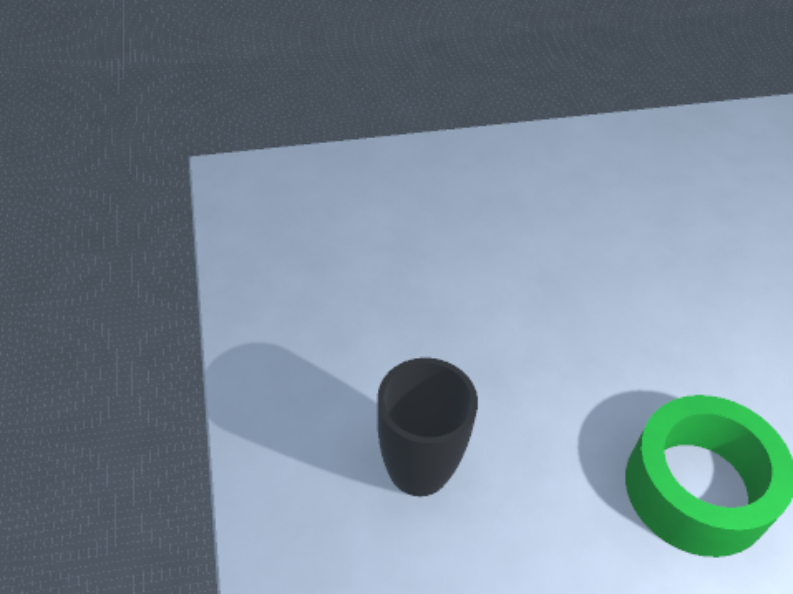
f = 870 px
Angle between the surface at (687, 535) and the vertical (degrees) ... 0
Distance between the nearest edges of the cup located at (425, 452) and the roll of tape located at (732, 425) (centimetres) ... 13
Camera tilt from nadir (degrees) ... 39
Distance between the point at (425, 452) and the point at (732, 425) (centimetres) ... 25
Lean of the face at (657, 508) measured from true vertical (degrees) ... 0
